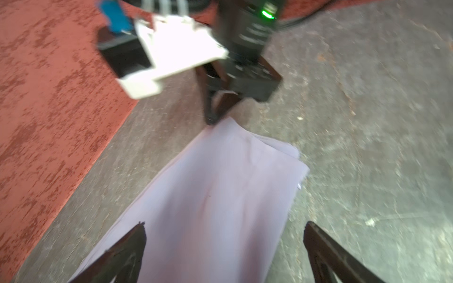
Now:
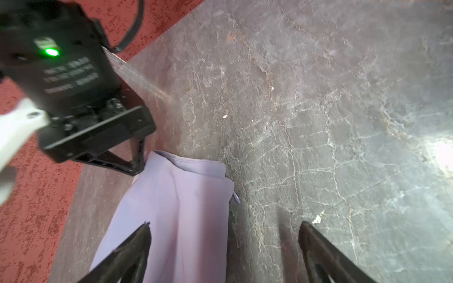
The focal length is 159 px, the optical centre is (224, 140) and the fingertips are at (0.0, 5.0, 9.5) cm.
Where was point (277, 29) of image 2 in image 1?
[369, 68]
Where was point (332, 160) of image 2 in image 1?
[396, 185]
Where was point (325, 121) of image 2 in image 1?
[398, 155]
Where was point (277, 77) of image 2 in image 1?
[360, 106]
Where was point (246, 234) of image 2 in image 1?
[300, 213]
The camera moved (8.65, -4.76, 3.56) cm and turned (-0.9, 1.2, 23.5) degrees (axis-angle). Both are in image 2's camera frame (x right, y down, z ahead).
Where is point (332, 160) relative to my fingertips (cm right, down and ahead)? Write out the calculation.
Same point in image 1: (396, 185)
Lens distortion: small
With the camera's turn undone = (396, 185) rotated by (0.9, -1.2, -23.5) degrees = (392, 112)
Disparity in x = 392 − 332 = 60 px
Pixels from centre = 392 − 224 = 168 px
Depth = (focal length × move right − pixels from centre × move ahead) / disparity = (159 × 8.65 − 168 × 3.56) / 60 = (1375.35 − 598.08) / 60 = 777.27 / 60 = 13.0 cm
Right of the camera = (x − centre x) × depth / focal length = (332 − 224) × 13.0 / 159 = 8.8 cm
Down from the camera = (y − centre y) × depth / focal length = (160 − 140) × 13.0 / 159 = 1.6 cm
From the fingertips = (right, down, depth) − fingertips = (8.8, 1.6, 13.0) − (0.0, 5.0, 9.5) = (8.8, -3.4, 3.5) cm
Between the fingers? no
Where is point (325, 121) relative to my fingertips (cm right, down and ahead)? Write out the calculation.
Same point in image 1: (398, 155)
Lens distortion: small
With the camera's turn undone = (398, 155) rotated by (0.9, -1.2, -23.5) degrees = (383, 84)
Disparity in x = 383 − 325 = 58 px
Pixels from centre = 383 − 224 = 159 px
Depth = (focal length × move right − pixels from centre × move ahead) / disparity = (159 × 8.65 − 159 × 3.56) / 58 = (1375.35 − 566.04) / 58 = 809.31 / 58 = 14.0 cm
Right of the camera = (x − centre x) × depth / focal length = (325 − 224) × 14.0 / 159 = 8.9 cm
Down from the camera = (y − centre y) × depth / focal length = (121 − 140) × 14.0 / 159 = -1.7 cm
From the fingertips = (right, down, depth) − fingertips = (8.9, -1.7, 14.0) − (0.0, 5.0, 9.5) = (8.9, -6.7, 4.5) cm
Between the fingers? no
